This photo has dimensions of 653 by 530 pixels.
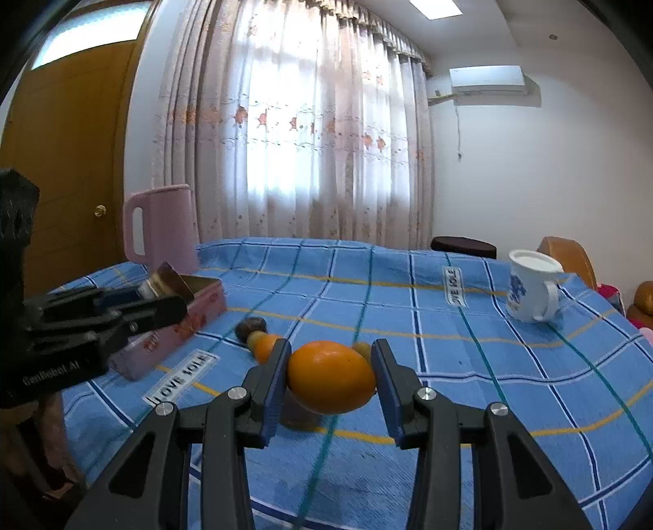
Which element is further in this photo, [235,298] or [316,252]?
[316,252]

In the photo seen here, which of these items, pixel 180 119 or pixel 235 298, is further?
pixel 180 119

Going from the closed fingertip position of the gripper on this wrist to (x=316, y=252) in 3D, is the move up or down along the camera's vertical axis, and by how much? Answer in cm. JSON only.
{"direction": "up", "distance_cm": 9.4}

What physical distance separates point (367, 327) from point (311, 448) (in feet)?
0.608

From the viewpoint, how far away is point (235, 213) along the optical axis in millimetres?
1167

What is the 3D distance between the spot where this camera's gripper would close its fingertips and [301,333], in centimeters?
17.6

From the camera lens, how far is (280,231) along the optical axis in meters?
1.410

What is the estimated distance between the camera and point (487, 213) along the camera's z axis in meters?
2.028

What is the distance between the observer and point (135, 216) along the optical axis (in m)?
0.883

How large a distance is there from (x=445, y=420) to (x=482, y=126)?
2.751 m

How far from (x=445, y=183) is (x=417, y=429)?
268.5cm

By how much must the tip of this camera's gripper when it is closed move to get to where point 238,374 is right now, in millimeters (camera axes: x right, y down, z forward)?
(-90, 56, 93)

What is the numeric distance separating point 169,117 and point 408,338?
1.245 metres

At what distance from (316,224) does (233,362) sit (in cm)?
139.0

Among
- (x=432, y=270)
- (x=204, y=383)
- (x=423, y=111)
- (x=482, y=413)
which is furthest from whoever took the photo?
(x=423, y=111)

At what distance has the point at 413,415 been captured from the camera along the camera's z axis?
69 mm

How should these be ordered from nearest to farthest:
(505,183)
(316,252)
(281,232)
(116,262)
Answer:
(316,252) → (116,262) → (281,232) → (505,183)

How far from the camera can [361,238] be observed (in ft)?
5.983

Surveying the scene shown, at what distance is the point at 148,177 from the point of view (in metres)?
0.816

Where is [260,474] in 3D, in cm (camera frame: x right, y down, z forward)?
(-4.5, 12.6, 12.2)

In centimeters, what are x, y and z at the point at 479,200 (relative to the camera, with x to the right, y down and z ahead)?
(147.2, -78.8, 205.0)

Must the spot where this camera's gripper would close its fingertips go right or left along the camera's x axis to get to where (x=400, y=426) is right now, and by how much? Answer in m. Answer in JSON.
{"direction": "right", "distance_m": 0.021}

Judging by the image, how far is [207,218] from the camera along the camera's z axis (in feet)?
3.575

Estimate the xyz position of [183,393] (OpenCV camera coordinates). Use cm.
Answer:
(-13.4, 10.4, 18.6)

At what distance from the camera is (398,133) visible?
1842mm

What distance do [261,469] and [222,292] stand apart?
0.271 meters

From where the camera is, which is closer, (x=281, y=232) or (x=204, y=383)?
(x=204, y=383)
